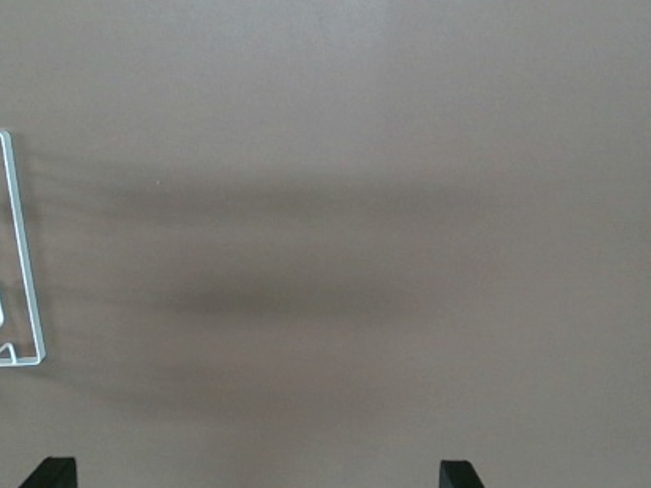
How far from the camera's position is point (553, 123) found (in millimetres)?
557

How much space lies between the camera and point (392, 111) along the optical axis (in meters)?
0.547

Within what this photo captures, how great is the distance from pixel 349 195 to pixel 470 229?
4.68 inches

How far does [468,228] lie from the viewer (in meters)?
0.583

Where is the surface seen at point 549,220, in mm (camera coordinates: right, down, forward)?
(210, -23, 584)

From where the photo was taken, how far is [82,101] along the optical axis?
0.532m

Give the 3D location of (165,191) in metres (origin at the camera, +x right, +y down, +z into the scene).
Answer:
(-0.148, -0.048, 0.559)

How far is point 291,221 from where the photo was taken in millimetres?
573

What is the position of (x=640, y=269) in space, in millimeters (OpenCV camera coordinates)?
(305, 24, 603)

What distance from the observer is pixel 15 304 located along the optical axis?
584mm

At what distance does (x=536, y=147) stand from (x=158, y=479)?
511 mm

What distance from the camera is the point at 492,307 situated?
23.94 inches

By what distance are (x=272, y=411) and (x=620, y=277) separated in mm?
370

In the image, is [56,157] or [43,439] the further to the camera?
[43,439]

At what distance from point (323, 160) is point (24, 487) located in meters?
0.450

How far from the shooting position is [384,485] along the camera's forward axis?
66.5 centimetres

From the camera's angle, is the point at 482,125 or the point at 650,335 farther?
the point at 650,335

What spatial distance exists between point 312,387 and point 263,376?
0.051 meters

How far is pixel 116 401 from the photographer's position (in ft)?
2.038

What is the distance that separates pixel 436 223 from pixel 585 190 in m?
0.141

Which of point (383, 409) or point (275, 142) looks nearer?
point (275, 142)
